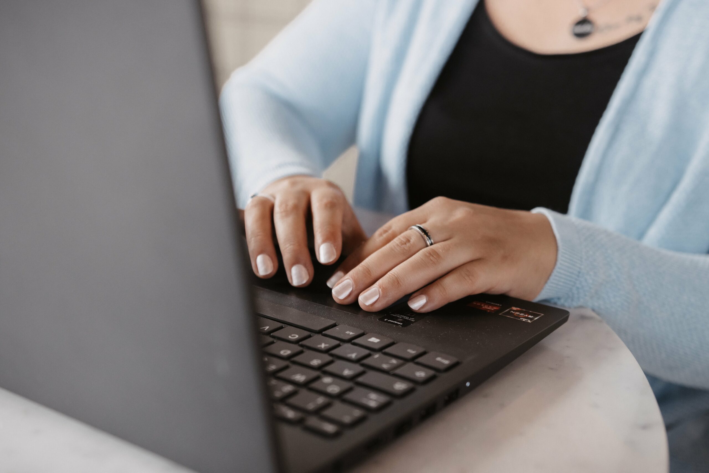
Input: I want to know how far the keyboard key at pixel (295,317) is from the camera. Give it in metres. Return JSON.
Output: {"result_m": 0.505}
